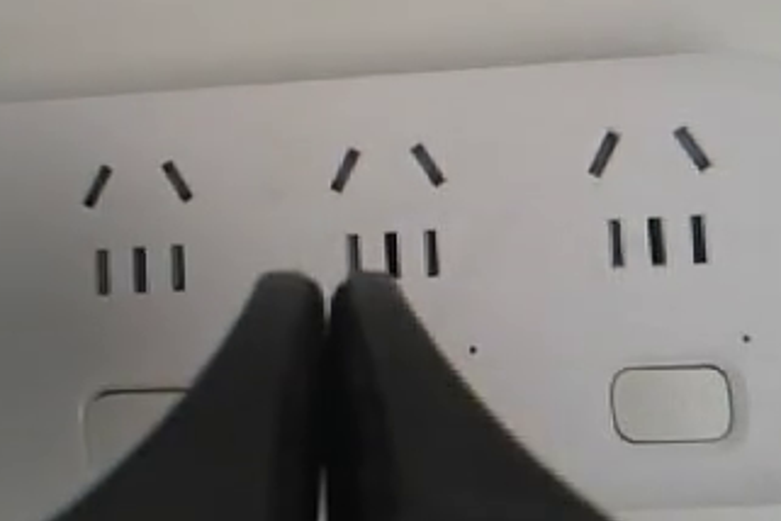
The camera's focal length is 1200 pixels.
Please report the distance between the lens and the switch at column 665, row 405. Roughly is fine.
approximately 19 cm

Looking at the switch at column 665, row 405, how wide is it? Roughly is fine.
approximately 1 cm

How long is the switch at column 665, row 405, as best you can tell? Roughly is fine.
approximately 2 cm

